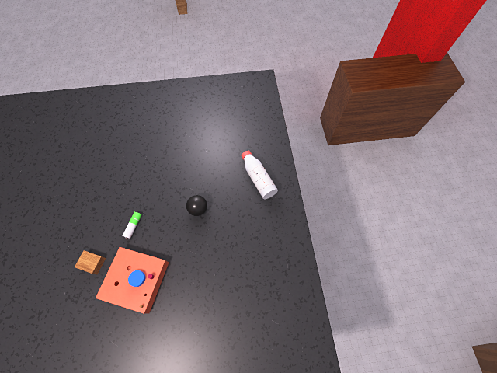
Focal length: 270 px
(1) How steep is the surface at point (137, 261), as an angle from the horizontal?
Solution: about 0°
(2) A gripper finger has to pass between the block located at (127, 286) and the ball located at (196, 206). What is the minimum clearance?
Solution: about 13.1 centimeters
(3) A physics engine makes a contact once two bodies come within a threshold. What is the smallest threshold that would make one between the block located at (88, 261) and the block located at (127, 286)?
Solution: about 3.9 centimeters
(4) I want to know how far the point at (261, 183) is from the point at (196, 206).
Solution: about 18.3 centimeters
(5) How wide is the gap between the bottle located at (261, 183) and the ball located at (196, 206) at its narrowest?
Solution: about 14.2 centimeters
